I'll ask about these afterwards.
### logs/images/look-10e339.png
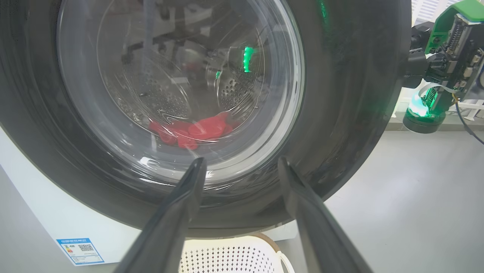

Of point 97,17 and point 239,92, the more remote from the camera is point 239,92.
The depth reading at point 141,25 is 258mm.
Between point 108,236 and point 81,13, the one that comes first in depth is point 81,13.
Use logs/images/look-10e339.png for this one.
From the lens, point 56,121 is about 242mm away.
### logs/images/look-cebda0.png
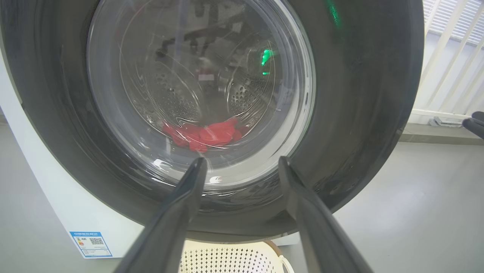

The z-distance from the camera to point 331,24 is 234mm.
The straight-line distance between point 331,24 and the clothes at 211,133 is 280mm.
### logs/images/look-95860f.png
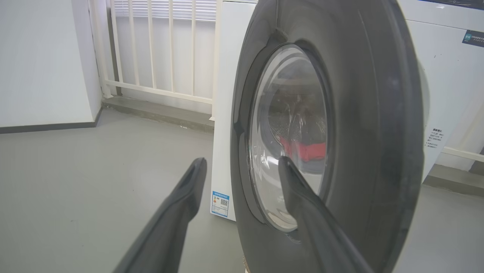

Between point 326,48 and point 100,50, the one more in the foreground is point 326,48.
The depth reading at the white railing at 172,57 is 1273mm.
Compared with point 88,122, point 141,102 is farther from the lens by 246mm.
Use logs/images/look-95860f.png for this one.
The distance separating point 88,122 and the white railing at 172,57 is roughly 807mm.
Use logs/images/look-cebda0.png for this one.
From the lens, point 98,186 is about 300mm away.
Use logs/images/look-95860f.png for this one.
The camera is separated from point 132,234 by 609mm.
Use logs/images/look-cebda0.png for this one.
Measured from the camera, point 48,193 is 332mm away.
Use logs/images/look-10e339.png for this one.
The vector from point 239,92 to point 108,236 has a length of 413mm.
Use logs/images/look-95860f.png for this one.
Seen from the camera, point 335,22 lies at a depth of 129mm.
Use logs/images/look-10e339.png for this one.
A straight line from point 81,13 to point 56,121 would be 146mm long.
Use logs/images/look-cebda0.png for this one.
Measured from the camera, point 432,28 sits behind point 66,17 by 948mm.
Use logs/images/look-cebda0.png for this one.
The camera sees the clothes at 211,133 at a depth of 395mm.
